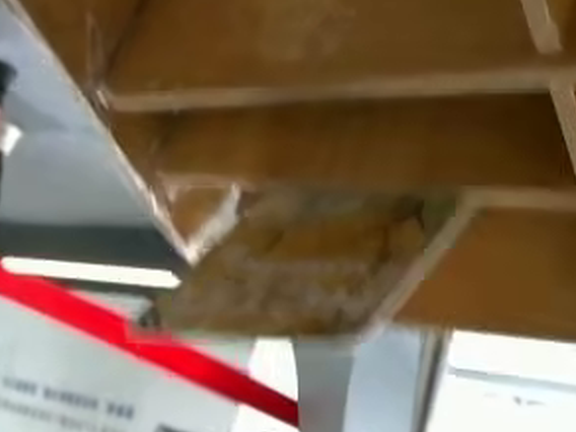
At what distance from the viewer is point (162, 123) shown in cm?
21.1

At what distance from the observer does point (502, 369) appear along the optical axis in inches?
169.17

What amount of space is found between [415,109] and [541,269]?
0.139 ft

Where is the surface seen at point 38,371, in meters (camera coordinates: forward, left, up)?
(4.332, 1.309, -0.816)

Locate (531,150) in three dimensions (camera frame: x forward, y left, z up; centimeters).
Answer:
(16.0, -4.4, 1.1)

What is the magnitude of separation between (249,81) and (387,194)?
0.04 meters

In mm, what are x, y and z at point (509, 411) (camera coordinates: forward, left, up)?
(4200, -1103, -977)

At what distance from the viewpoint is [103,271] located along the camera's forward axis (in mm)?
4314

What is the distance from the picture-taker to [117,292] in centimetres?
427.0

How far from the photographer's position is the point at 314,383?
1.34m

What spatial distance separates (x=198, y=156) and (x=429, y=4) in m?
0.07

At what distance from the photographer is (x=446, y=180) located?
167mm

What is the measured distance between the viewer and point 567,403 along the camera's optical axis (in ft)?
13.35

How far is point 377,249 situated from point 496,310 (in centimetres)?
3.7

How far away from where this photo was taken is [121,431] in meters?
3.84

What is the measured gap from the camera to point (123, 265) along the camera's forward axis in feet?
13.95

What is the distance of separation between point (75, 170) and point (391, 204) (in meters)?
3.47

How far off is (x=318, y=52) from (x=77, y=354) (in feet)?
14.00
